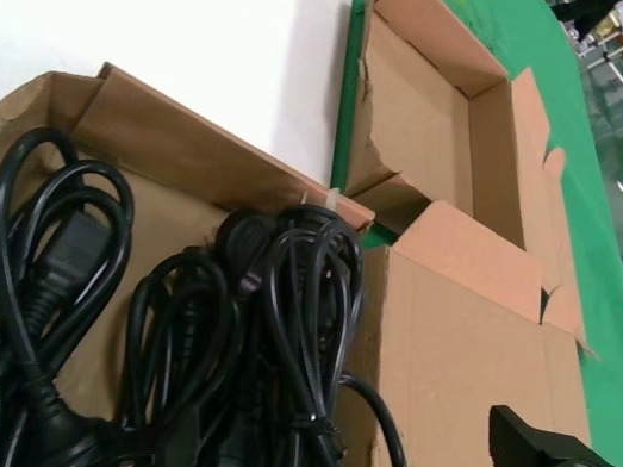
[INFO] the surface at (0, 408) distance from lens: 16.7 cm.
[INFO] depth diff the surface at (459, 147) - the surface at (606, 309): -12.6 cm.
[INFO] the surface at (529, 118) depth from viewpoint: 57.4 cm.
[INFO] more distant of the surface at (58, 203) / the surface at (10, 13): The surface at (10, 13).
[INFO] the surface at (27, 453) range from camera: 16.7 cm.
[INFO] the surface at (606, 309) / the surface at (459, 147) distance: 33.7 cm.
